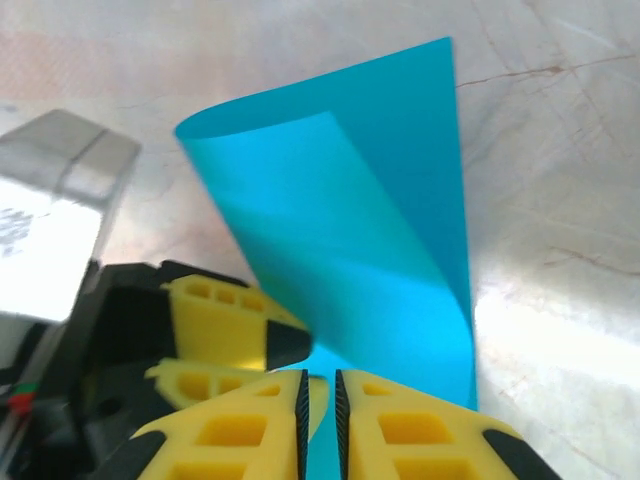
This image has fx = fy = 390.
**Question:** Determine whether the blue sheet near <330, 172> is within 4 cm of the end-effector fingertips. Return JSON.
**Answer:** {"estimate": false}

